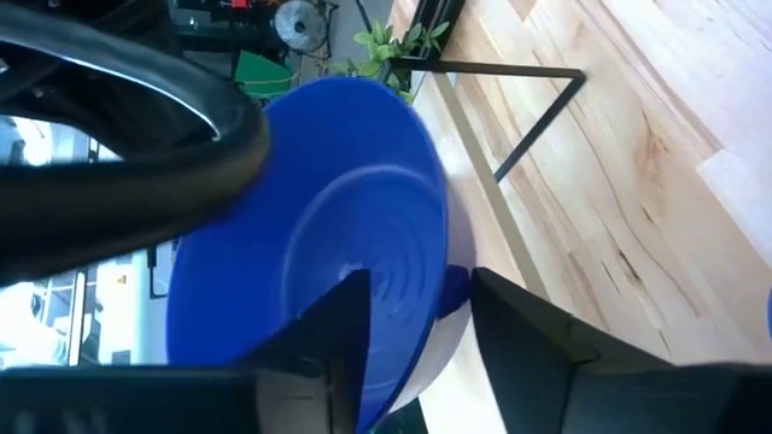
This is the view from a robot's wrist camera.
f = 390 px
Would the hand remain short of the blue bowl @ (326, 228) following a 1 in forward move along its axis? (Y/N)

Y.

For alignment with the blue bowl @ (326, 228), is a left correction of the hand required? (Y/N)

Y.

